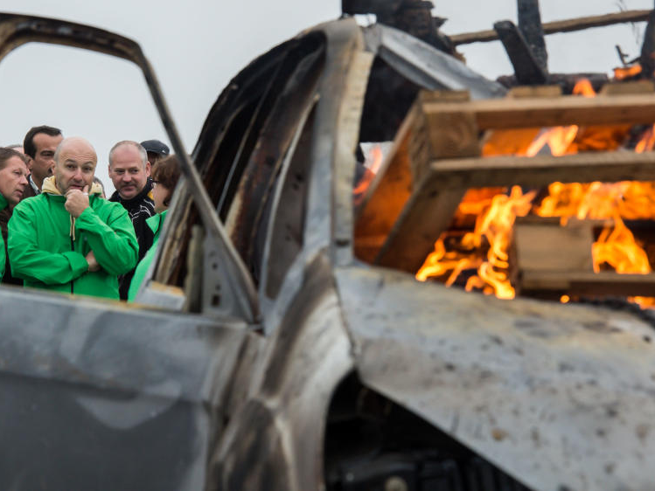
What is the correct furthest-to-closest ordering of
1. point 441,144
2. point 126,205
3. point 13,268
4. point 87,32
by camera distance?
1. point 126,205
2. point 13,268
3. point 87,32
4. point 441,144

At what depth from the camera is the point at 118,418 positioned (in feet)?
8.35

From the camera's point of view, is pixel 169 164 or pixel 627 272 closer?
pixel 627 272

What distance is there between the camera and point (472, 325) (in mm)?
2123

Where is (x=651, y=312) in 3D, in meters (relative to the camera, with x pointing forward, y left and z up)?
(2.27, -0.75, -0.15)

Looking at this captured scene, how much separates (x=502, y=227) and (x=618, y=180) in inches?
17.8

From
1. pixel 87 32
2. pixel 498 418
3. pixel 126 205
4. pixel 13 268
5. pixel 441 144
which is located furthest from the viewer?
pixel 126 205

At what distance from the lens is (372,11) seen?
14.1 ft

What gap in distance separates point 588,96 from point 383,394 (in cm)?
106

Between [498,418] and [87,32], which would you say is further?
[87,32]

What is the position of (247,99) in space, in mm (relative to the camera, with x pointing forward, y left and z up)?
(3848, 315, 580)

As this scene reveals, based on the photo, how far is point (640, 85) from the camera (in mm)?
2633

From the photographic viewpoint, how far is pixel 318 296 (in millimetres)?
2289

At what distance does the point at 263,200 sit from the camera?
141 inches

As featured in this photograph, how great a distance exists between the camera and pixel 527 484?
184 centimetres

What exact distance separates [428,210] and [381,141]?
1.29 m

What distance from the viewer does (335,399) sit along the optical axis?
219cm

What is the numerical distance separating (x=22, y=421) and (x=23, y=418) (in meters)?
0.01

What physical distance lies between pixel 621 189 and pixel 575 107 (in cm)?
44

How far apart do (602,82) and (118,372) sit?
1997 mm

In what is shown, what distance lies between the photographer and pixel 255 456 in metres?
2.17

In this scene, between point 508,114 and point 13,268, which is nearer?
point 508,114

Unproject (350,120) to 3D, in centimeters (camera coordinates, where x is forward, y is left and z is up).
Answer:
(265, -6, 34)
